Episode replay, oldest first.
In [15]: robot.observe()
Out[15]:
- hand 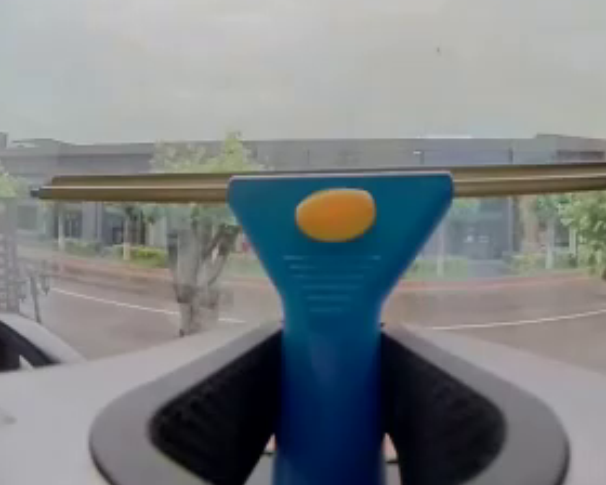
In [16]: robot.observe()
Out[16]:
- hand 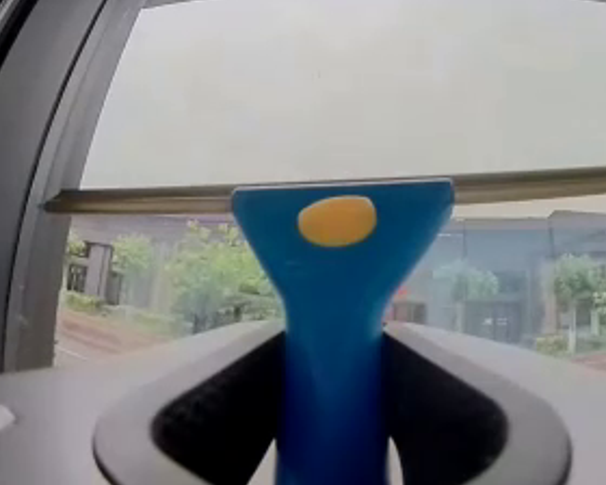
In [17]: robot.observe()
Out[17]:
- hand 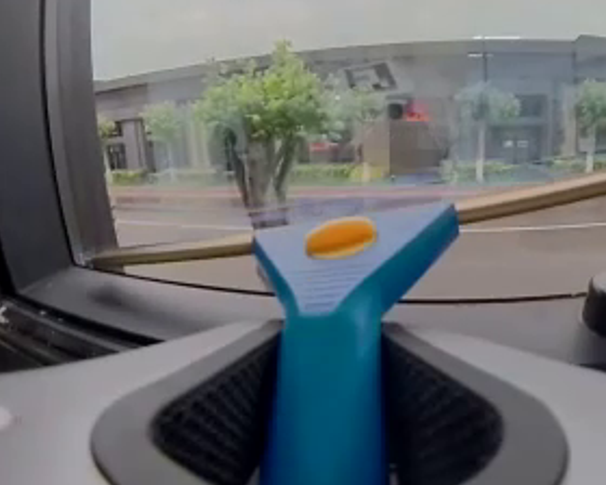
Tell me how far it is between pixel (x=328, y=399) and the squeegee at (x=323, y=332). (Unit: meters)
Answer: 0.018 meters.
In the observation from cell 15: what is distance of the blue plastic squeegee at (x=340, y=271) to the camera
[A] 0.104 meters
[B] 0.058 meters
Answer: [A] 0.104 meters
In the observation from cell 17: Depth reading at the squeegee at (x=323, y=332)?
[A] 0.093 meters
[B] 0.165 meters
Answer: [A] 0.093 meters
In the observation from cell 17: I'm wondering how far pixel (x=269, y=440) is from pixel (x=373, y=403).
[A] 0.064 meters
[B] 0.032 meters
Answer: [B] 0.032 meters
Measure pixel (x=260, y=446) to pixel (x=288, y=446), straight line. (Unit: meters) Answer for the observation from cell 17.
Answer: 0.013 meters.
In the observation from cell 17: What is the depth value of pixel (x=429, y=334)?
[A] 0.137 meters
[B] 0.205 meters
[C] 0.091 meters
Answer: [C] 0.091 meters
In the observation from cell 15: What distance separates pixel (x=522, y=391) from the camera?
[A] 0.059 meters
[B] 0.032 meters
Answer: [A] 0.059 meters
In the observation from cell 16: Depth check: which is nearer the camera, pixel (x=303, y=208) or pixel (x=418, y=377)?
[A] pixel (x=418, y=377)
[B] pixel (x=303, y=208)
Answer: [A] pixel (x=418, y=377)
